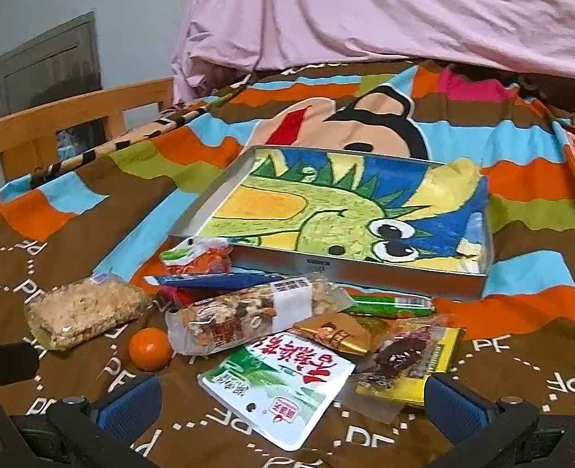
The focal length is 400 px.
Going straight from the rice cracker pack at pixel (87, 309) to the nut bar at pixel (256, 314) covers 0.15m.
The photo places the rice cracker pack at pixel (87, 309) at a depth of 0.32m.
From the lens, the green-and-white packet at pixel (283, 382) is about 0.27m away.
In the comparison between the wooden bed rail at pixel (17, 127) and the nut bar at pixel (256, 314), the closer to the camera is the nut bar.
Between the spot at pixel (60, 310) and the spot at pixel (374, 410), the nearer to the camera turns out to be the spot at pixel (374, 410).
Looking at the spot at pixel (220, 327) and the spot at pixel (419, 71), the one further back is the spot at pixel (419, 71).
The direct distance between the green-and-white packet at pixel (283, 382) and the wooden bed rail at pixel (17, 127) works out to 0.61m.
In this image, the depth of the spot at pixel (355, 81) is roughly 0.73m.
